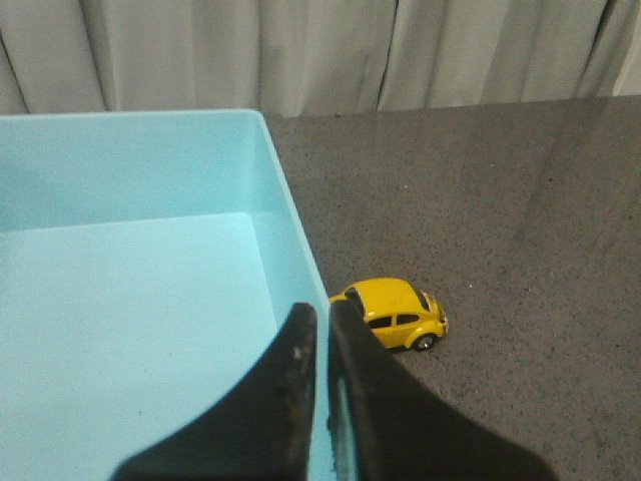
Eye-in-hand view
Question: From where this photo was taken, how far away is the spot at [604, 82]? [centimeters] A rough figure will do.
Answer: That's 80 centimeters.

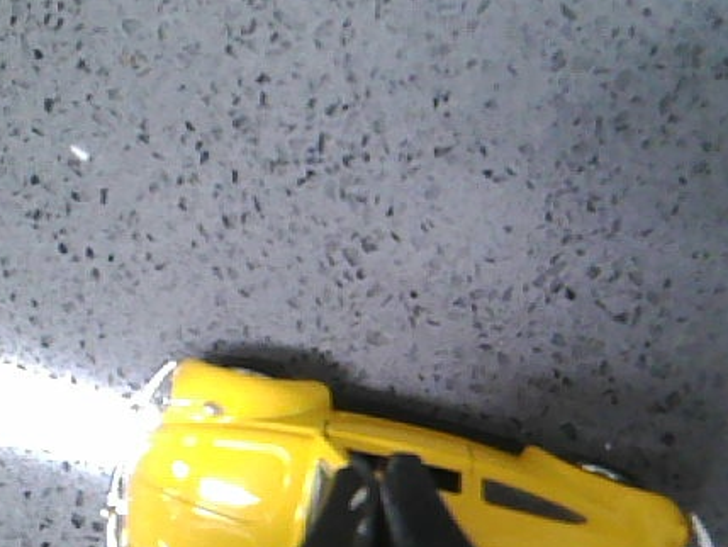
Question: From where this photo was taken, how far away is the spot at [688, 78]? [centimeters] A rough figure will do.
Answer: That's 16 centimeters.

